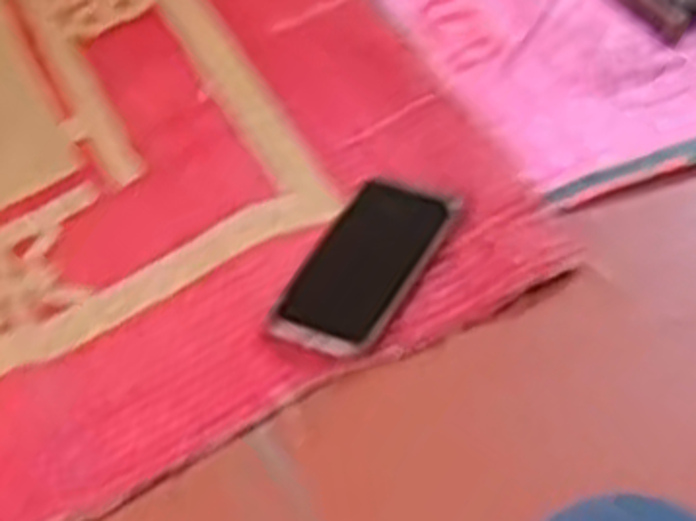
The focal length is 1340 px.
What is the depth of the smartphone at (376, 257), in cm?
90.3
